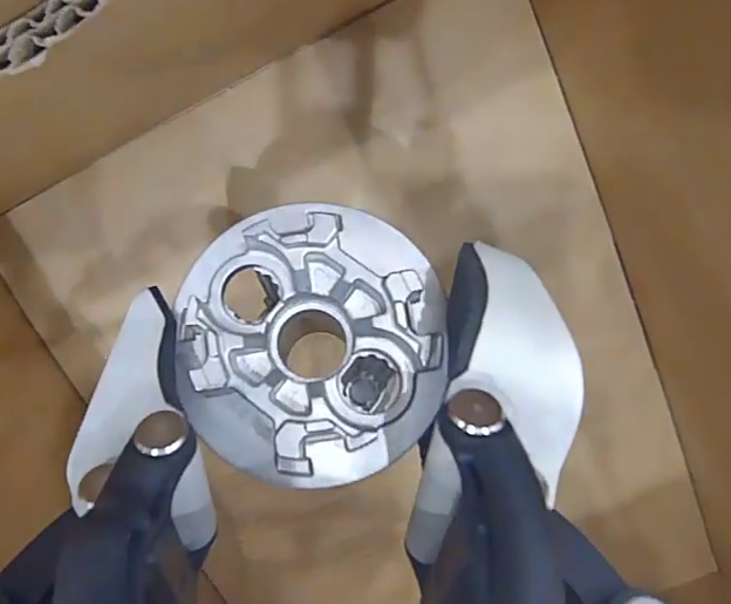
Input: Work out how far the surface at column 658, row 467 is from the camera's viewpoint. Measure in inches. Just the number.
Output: 10.0
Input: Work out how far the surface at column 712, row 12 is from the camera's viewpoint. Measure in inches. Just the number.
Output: 4.3
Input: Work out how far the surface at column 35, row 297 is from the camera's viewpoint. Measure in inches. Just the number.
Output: 8.2
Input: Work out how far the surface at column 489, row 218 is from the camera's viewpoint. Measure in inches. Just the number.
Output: 8.4
